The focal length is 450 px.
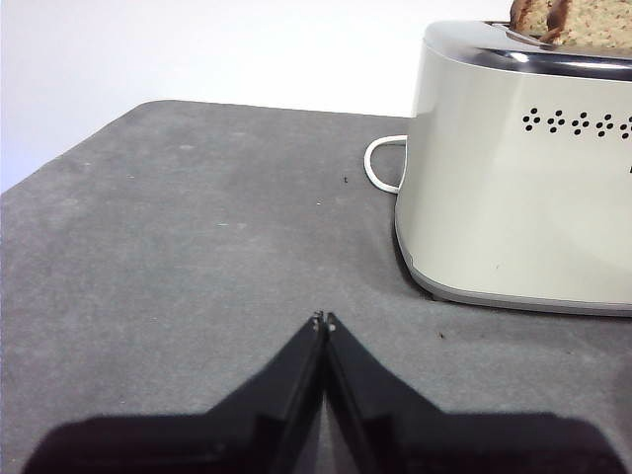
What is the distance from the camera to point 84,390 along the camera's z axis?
0.845 feet

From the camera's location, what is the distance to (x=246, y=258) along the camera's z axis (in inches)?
14.85

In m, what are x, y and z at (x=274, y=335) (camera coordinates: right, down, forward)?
(-0.033, 0.066, 0.302)

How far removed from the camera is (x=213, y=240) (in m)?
0.399

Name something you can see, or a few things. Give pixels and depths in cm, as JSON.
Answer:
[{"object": "toaster", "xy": [518, 178], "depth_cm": 26.8}]

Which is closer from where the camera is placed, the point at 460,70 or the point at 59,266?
the point at 460,70

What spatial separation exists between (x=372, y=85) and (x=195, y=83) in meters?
0.295

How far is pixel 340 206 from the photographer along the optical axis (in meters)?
0.467

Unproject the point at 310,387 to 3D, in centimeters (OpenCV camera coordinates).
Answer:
(-0.3, 3.2, 9.6)

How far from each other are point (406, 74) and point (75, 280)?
591mm

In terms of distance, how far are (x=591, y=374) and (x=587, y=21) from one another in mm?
215

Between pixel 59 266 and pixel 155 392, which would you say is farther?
pixel 59 266

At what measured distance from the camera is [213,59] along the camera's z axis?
2.383 ft

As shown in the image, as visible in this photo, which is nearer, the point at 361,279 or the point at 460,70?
the point at 460,70

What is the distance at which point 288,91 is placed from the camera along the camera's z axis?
75.0cm

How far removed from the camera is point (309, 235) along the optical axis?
0.414m

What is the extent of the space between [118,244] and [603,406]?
37.5 centimetres

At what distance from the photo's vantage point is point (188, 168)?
20.84 inches
